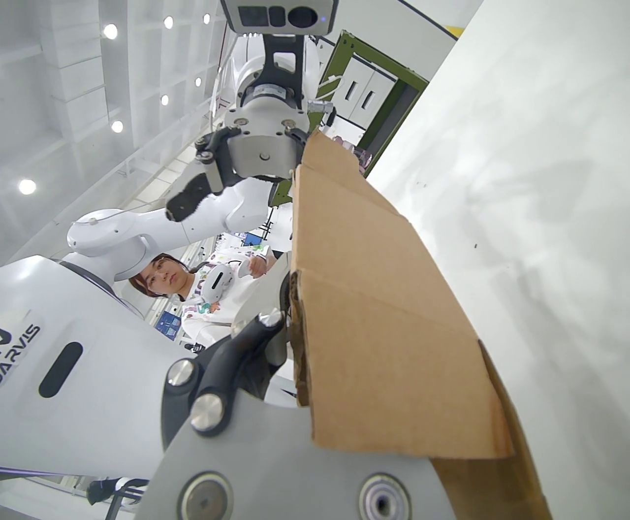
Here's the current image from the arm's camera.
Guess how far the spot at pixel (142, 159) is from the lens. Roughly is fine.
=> 435 centimetres
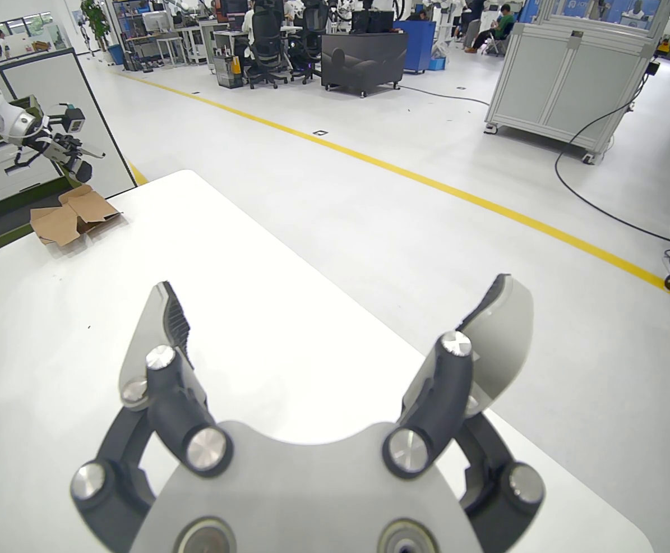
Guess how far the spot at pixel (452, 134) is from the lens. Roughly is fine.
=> 232 centimetres
